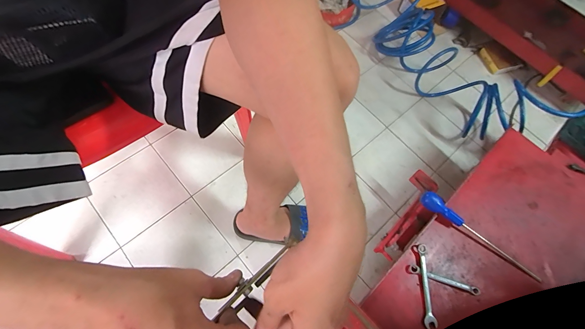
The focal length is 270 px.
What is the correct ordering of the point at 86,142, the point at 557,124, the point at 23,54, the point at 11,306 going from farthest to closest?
the point at 557,124
the point at 86,142
the point at 23,54
the point at 11,306

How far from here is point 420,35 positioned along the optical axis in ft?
3.36

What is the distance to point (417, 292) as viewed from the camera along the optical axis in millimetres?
511

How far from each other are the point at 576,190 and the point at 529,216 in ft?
0.48

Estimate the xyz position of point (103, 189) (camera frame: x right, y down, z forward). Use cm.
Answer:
(-48.7, 6.4, 70.2)

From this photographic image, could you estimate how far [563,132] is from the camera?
2.206ft

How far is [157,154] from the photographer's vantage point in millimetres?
760

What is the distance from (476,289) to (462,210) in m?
0.16

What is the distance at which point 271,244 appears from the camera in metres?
0.70

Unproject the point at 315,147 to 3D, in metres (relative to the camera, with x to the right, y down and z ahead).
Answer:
(0.017, -0.012, 0.200)

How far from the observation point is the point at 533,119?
35.86 inches

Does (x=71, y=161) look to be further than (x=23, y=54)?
Yes

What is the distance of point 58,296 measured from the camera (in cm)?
17.6

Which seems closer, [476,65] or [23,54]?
[23,54]

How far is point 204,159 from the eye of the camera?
0.78 m

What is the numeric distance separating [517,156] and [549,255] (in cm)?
23.1

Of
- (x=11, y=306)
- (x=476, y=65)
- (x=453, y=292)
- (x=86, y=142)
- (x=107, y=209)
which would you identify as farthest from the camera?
(x=476, y=65)

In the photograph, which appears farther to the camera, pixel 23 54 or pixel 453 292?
pixel 453 292

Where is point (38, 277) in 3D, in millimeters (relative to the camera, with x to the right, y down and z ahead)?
(-164, 73, 176)

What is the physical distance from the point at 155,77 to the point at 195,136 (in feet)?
1.60

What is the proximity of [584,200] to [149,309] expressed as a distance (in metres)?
0.85

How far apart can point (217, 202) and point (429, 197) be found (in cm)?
50.9

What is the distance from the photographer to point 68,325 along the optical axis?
0.18m
